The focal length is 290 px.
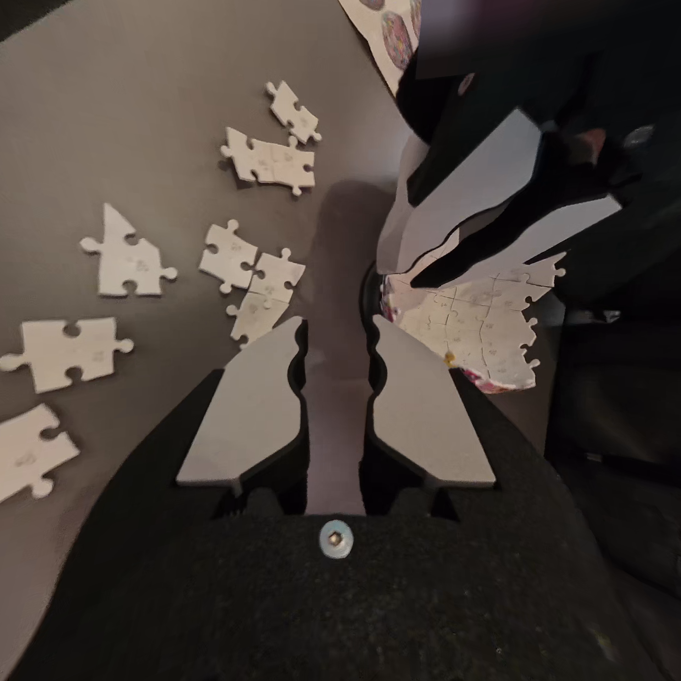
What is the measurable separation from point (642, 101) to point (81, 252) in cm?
19.9

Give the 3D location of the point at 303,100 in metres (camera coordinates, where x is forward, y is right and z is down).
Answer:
(0.198, -0.026, -0.166)

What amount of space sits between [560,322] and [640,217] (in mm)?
429

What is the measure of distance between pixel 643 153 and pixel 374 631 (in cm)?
13.8

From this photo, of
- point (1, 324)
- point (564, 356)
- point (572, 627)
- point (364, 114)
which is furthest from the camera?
point (564, 356)

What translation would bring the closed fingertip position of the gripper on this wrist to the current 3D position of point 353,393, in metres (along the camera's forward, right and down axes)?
(0.065, 0.011, 0.049)

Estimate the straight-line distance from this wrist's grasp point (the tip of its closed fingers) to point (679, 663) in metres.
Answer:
0.393

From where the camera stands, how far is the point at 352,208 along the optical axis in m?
0.219

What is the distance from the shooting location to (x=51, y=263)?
11.9 centimetres

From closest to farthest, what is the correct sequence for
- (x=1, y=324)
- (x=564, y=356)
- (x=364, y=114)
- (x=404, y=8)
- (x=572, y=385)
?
(x=1, y=324) < (x=364, y=114) < (x=404, y=8) < (x=572, y=385) < (x=564, y=356)

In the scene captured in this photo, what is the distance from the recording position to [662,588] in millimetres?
262

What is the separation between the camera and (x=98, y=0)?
13.3 centimetres

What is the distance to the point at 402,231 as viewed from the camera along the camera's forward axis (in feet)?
0.401

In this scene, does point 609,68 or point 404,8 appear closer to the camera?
point 609,68

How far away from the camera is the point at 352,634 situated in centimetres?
3.9

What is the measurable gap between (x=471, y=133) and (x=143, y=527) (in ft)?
0.416

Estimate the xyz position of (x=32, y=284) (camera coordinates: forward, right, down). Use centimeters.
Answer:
(11.5, -12.5, -2.3)

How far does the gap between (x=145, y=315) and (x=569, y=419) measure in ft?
1.629

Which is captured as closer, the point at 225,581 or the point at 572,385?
the point at 225,581

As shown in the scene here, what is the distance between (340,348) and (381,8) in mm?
301

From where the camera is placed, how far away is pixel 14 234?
0.113 meters

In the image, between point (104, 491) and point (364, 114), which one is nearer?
point (104, 491)

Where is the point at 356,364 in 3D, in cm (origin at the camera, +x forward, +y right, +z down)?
(21.2, 1.2, 1.8)

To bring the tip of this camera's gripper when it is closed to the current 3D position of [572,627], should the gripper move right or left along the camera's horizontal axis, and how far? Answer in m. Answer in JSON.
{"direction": "right", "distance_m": 0.034}

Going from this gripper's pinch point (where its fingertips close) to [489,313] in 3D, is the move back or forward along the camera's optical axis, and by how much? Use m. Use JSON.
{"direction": "forward", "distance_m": 0.087}

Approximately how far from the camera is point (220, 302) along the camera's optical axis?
0.158 metres

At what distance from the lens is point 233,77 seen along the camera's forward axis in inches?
6.67
